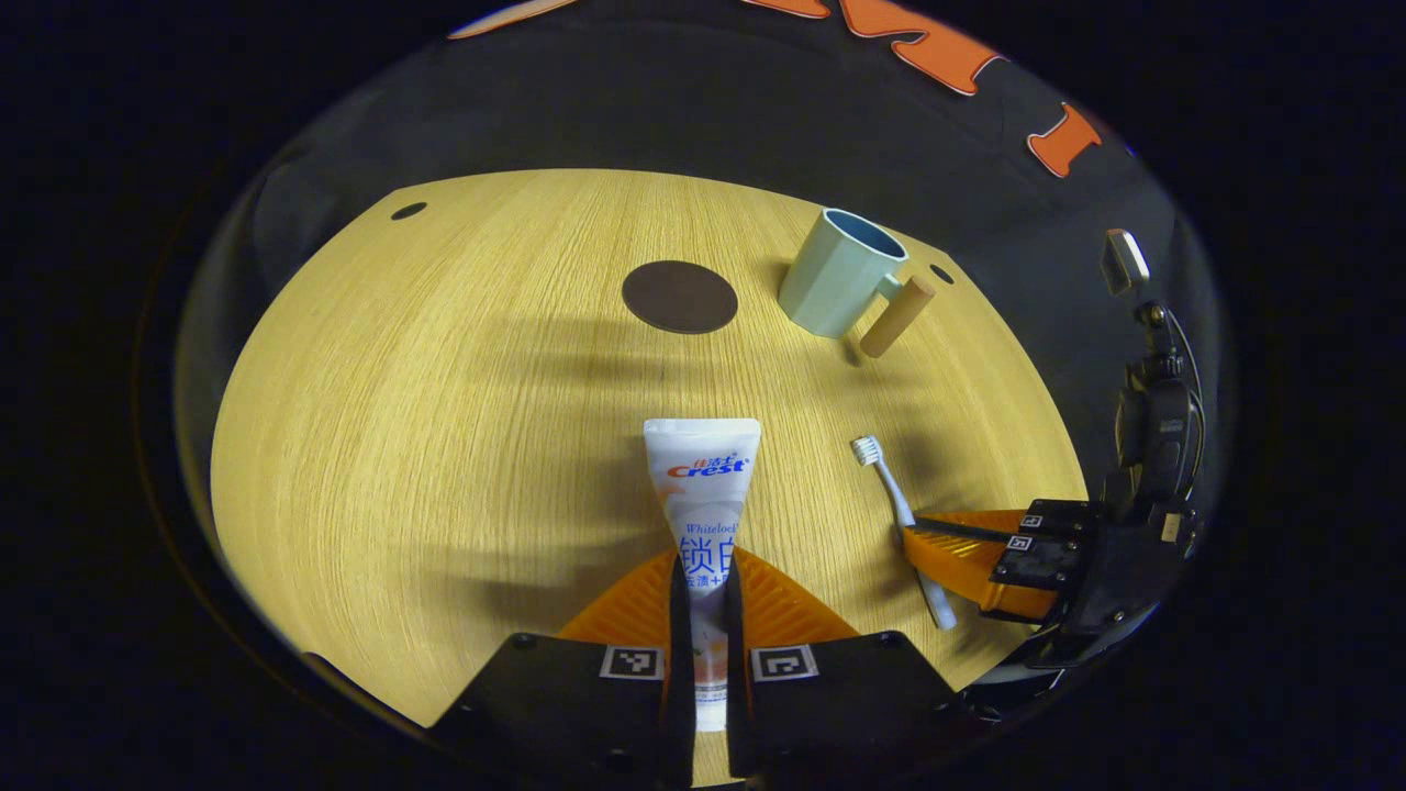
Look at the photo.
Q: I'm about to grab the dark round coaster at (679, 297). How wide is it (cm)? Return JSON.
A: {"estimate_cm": 9.3}
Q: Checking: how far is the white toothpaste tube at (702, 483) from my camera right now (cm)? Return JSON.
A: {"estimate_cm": 12.8}
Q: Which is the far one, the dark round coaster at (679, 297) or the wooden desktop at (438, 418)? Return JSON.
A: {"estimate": "dark round coaster"}
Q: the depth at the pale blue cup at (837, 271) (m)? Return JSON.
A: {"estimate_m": 0.229}
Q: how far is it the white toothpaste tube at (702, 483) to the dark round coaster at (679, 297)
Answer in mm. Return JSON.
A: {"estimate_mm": 190}
